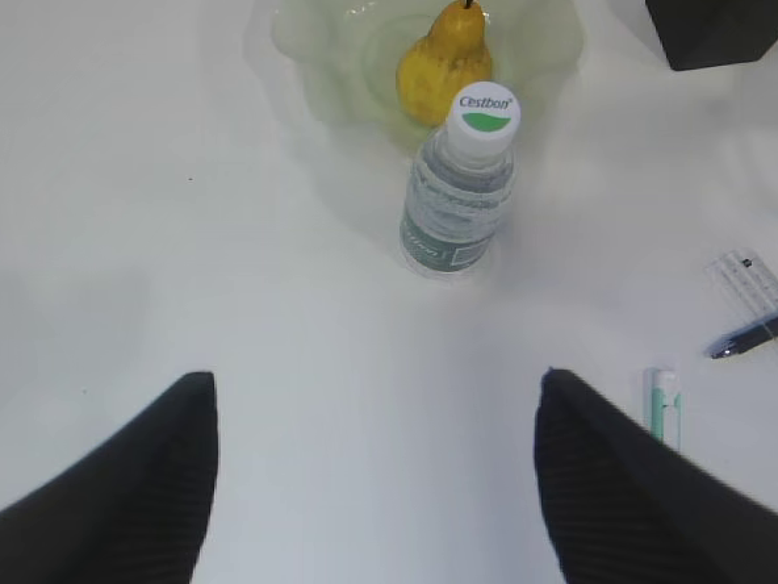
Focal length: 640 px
Vertical direction of the pear at column 444, row 57 from the knife at column 660, row 407 in the frame: up
Relative to the pale green plate at column 323, row 32, the knife at column 660, row 407 is on the right in the image.
The correct sideways move for the gripper to avoid the pear at column 444, row 57 is to the left.
the on-screen vertical direction for getting the knife at column 660, row 407 to the pale green plate at column 323, row 32 is up
